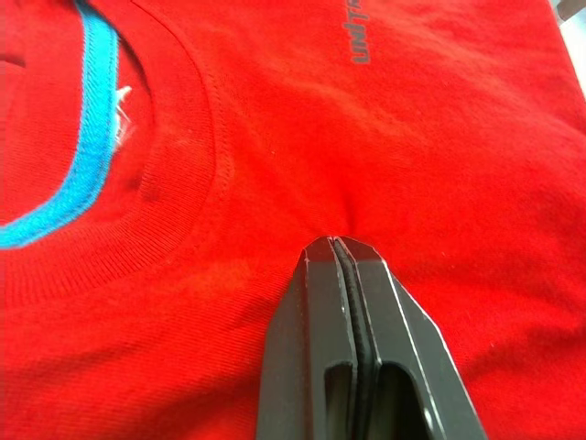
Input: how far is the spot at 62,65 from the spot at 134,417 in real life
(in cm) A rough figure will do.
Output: 11cm
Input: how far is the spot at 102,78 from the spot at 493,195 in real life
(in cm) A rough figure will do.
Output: 13cm
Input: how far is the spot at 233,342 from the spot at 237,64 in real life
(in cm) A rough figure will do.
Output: 9cm
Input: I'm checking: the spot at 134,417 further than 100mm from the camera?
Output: nope
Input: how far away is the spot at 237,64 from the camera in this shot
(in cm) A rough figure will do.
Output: 12cm
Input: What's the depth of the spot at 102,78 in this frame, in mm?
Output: 117mm
